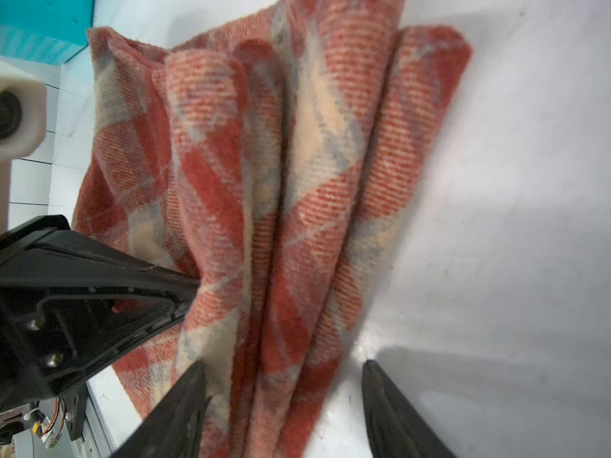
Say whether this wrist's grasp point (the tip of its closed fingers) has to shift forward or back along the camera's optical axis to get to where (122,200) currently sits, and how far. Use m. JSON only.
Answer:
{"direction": "forward", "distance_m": 0.058}

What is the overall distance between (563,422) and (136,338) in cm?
16.9

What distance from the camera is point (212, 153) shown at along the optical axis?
0.07m

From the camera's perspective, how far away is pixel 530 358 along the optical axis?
0.08 meters

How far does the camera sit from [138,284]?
122 millimetres

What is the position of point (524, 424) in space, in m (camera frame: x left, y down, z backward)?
(-0.060, 0.051, -0.077)

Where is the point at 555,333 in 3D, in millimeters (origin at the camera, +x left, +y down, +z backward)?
(-66, 26, -74)

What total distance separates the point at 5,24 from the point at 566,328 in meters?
0.49

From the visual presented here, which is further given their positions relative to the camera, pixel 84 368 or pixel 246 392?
pixel 84 368

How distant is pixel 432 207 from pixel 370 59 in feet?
0.16

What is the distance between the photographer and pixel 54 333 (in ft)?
0.37

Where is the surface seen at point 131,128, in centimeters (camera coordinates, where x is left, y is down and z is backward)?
(10.4, -5.7, -14.3)

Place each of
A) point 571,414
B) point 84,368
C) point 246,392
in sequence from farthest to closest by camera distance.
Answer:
point 84,368, point 246,392, point 571,414

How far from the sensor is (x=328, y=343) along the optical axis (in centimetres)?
9.5

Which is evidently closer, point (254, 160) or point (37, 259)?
point (254, 160)

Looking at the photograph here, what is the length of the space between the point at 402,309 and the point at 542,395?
0.04 m

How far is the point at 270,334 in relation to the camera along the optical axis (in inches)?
3.66

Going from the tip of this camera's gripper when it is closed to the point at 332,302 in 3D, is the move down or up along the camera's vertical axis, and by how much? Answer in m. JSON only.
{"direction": "up", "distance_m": 0.025}

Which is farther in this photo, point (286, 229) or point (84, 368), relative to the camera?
point (84, 368)

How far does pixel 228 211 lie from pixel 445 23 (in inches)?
3.62

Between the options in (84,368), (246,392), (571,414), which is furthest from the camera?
(84,368)

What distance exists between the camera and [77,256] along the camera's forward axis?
0.392 ft

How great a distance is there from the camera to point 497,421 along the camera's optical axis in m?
0.08

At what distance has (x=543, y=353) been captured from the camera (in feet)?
0.25

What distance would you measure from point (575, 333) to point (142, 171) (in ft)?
0.63

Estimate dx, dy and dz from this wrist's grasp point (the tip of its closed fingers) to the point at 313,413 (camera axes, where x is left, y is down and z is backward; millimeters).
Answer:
(-13, 22, -12)

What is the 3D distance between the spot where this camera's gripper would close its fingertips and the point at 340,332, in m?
0.03
